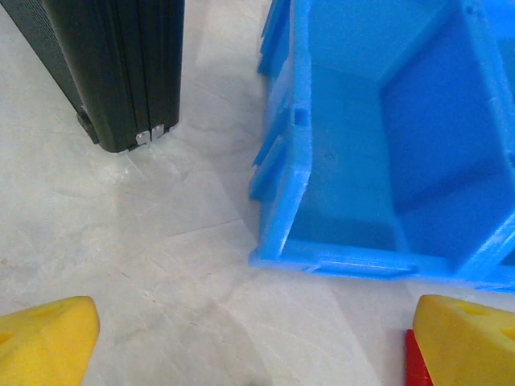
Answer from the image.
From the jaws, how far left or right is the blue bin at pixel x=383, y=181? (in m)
right 0.125

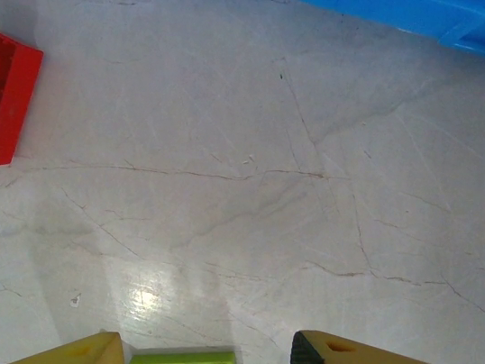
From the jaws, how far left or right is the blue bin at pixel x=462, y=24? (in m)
right 0.083

